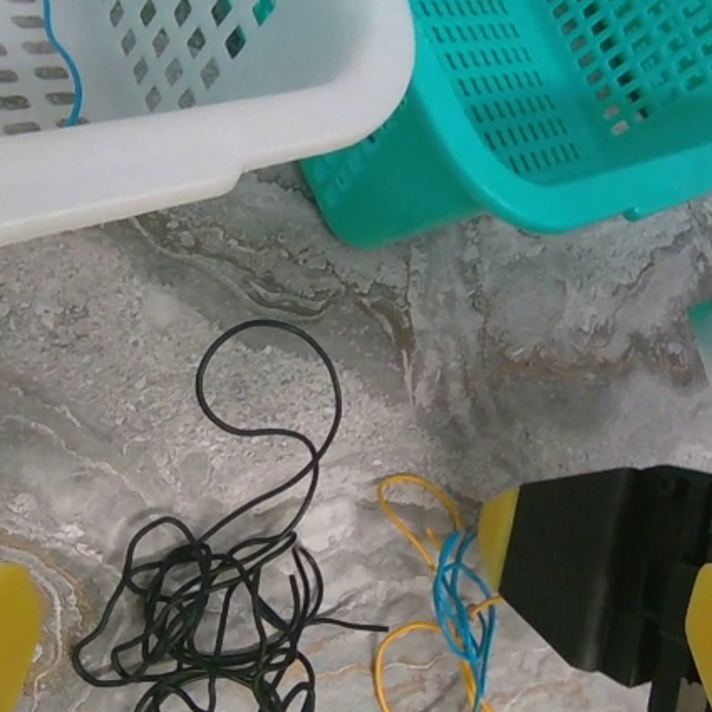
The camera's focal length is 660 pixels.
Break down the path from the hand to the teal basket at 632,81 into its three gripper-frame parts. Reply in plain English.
14.4cm right, 5.3cm up and 30.9cm forward, relative to the hand.
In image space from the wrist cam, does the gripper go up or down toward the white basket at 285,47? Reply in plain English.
In the picture, up.
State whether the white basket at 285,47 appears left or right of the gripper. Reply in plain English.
The answer is left.
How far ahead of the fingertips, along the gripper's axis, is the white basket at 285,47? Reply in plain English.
Roughly 11.4cm.
